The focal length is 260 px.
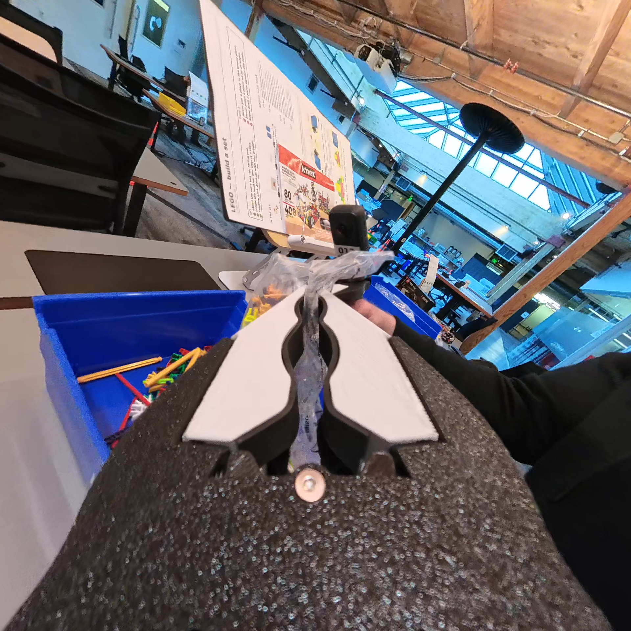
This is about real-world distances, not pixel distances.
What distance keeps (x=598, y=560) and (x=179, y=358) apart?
0.451m

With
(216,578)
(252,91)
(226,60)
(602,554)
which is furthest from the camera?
(252,91)

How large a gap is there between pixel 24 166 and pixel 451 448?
145.7cm

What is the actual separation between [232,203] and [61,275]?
9.68 inches

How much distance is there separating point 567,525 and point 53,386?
0.494 m

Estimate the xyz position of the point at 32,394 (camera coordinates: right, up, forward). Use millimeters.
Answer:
(-258, -72, 241)

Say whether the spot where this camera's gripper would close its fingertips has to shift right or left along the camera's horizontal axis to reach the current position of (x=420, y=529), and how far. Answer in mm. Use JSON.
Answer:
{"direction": "right", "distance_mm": 18}

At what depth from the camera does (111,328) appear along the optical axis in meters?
0.264

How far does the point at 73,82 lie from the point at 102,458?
1.195 m

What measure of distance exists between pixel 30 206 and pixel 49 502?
4.336 feet

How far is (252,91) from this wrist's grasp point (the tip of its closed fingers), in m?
0.414

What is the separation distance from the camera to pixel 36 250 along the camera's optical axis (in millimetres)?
359

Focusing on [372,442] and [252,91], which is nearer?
[372,442]

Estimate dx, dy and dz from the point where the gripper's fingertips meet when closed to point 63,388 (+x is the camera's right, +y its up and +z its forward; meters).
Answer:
(-0.182, -0.068, 0.039)

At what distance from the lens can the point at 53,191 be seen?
1.031 meters

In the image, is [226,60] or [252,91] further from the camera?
[252,91]

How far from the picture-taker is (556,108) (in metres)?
3.265

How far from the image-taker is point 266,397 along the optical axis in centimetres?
7.3

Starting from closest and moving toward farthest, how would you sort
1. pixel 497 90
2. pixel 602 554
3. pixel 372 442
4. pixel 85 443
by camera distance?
1. pixel 372 442
2. pixel 85 443
3. pixel 602 554
4. pixel 497 90

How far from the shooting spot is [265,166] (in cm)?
41.6

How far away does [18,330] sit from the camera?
0.896ft

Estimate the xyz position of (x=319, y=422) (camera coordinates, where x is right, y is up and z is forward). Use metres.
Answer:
(0.004, -0.116, 0.289)

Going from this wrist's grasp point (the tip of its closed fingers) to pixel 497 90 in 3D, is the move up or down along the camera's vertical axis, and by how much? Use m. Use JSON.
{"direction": "up", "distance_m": 2.961}

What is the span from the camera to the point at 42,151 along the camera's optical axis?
0.907 m

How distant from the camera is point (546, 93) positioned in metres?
3.285

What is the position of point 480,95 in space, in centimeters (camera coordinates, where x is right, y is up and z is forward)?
(229.4, 305.6, 367.7)

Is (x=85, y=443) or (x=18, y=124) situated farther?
(x=18, y=124)
